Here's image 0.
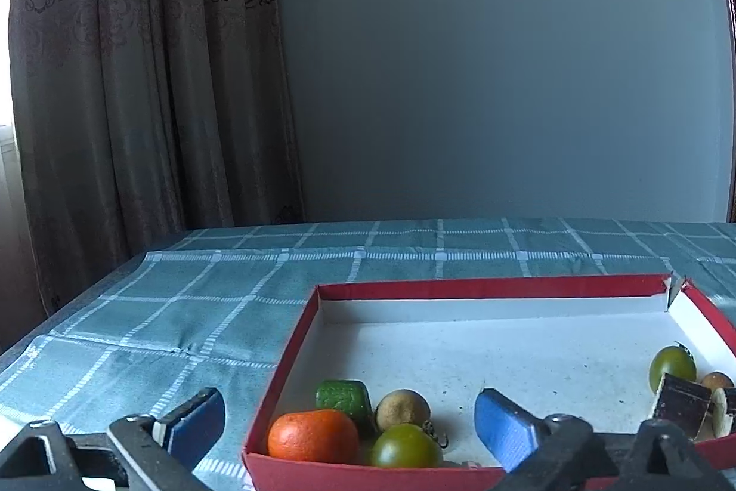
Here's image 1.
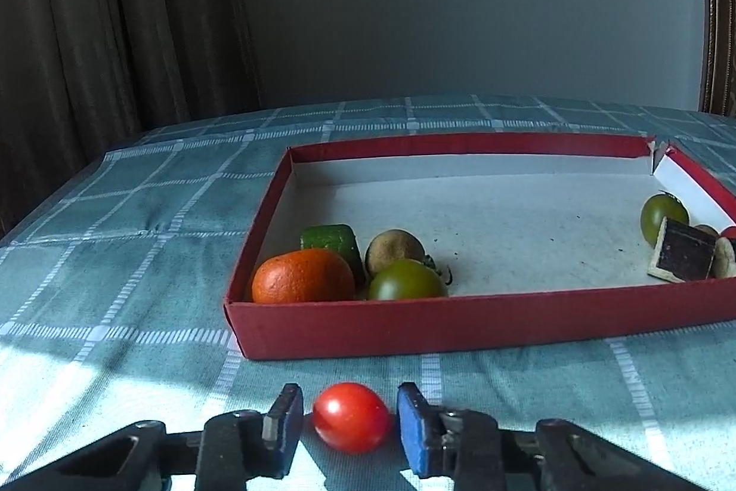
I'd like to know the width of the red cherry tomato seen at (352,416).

28 mm.

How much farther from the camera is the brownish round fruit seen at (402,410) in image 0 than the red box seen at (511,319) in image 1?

53 mm.

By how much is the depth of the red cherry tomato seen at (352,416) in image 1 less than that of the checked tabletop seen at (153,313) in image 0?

273 mm.

